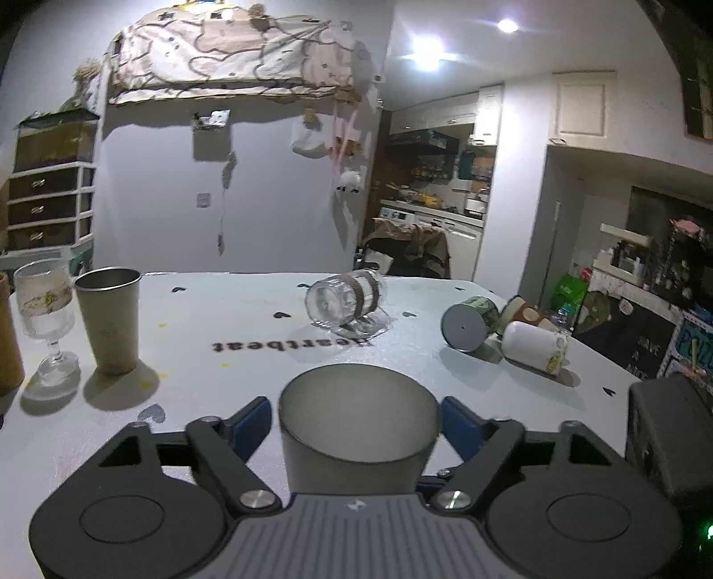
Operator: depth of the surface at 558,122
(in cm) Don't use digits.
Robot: One hundred thirty-five centimetres
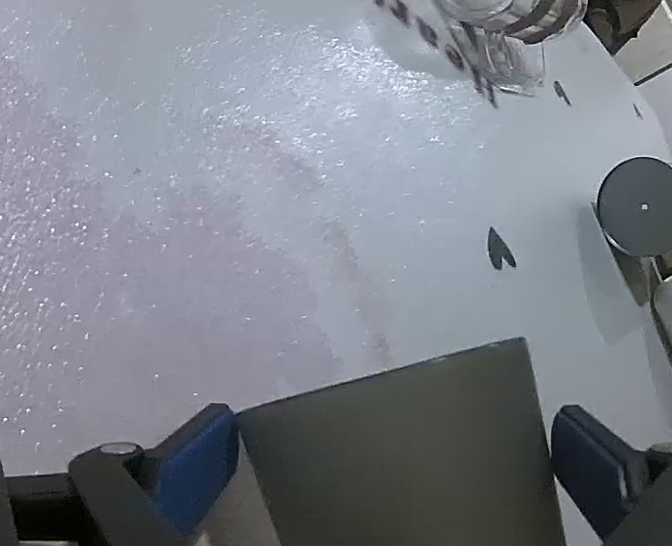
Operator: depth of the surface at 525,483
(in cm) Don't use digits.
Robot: Thirteen centimetres
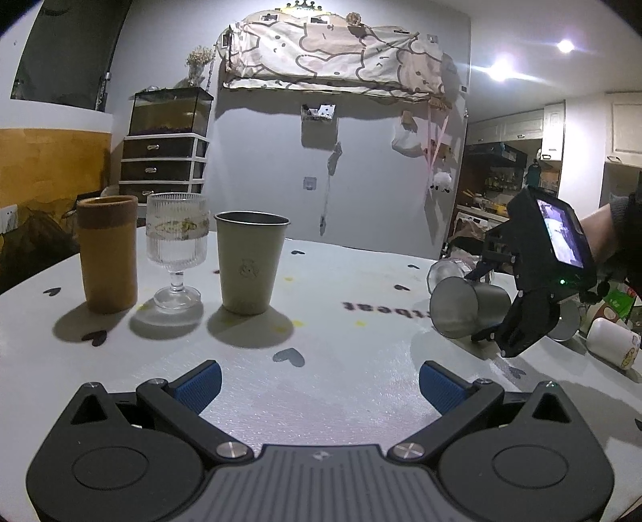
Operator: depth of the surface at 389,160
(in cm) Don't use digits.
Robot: One hundred nineteen centimetres
